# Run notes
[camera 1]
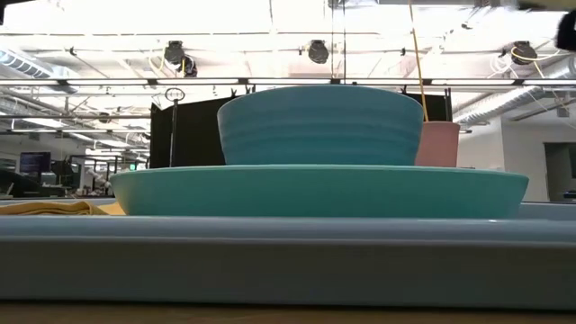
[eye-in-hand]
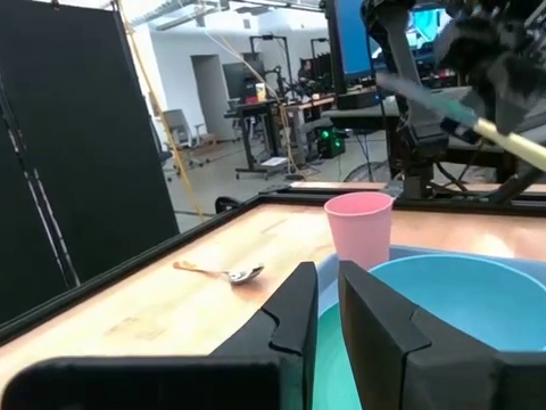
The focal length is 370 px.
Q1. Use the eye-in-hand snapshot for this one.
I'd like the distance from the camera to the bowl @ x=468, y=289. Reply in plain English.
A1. It's 320 mm away.

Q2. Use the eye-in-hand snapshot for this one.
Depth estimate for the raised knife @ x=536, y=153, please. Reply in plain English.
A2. Estimated at 326 mm.

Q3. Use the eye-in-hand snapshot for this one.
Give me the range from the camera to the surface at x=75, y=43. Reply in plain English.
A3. That's 2233 mm.

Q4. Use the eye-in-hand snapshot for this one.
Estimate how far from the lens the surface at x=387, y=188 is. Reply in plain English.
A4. It's 781 mm away.

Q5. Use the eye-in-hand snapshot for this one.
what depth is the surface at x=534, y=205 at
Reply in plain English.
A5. Looks like 576 mm.

